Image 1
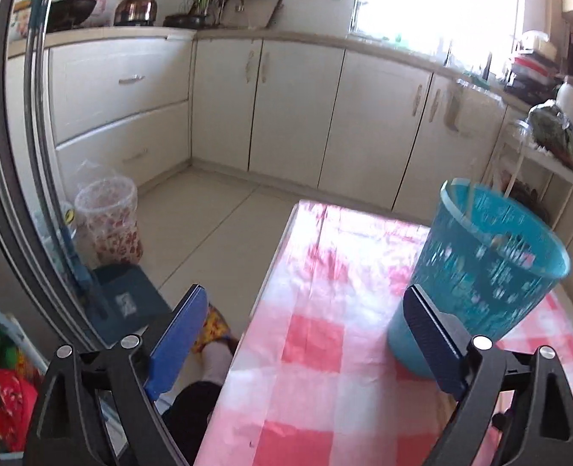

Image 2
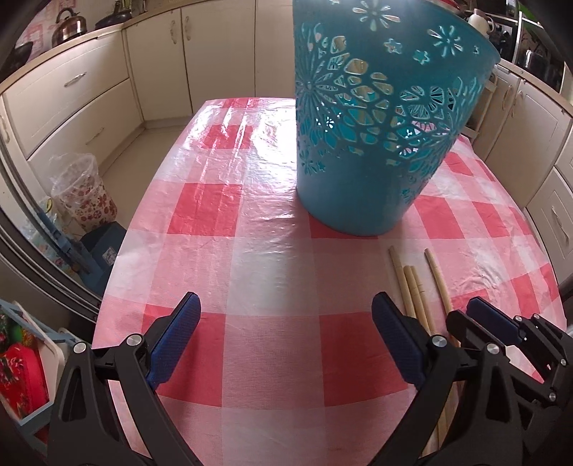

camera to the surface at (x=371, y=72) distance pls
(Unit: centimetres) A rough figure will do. 7cm
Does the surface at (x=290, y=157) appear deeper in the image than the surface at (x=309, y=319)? yes
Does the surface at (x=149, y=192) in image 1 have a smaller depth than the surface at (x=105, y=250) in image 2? no
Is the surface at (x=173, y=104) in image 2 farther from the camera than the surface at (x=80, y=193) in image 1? yes
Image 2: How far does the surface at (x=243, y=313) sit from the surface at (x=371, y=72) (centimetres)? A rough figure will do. 14cm
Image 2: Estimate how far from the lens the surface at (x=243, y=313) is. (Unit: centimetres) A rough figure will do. 12cm
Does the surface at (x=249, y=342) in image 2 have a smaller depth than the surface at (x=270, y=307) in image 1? yes
